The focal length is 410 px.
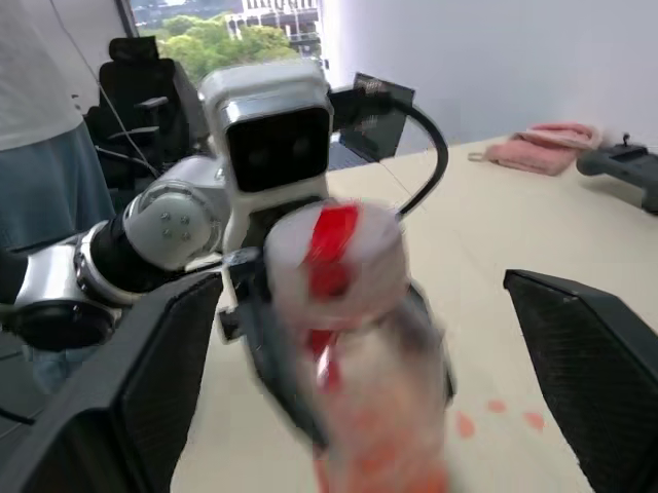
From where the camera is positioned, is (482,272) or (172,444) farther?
(482,272)

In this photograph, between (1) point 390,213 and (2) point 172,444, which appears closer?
(2) point 172,444

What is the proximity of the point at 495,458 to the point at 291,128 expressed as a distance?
0.294m

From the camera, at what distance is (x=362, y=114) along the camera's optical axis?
0.575 ft

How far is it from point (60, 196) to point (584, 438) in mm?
999

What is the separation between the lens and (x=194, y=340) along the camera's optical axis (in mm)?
82

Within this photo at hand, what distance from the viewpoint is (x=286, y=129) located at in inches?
6.22

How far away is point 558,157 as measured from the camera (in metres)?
0.718

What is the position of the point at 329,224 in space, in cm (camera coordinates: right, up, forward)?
(0.2, 0.7, 12.0)

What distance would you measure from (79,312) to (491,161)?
2.386ft

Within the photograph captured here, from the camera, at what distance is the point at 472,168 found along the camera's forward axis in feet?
2.496

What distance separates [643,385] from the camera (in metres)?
0.060

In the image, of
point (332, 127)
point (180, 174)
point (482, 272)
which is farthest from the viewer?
point (482, 272)

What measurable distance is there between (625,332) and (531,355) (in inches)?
1.06

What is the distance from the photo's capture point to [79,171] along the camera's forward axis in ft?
3.003

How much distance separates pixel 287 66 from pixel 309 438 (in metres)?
0.138

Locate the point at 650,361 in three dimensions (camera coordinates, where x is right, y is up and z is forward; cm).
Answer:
(5.0, -1.8, 6.2)

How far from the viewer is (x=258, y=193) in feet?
0.584

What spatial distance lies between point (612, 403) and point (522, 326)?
0.098ft

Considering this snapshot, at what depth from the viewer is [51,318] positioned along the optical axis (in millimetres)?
291

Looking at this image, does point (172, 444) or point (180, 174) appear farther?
point (180, 174)

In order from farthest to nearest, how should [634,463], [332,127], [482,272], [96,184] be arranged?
[96,184], [482,272], [332,127], [634,463]

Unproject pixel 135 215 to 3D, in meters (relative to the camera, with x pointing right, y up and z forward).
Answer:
(-0.124, 0.021, 0.266)
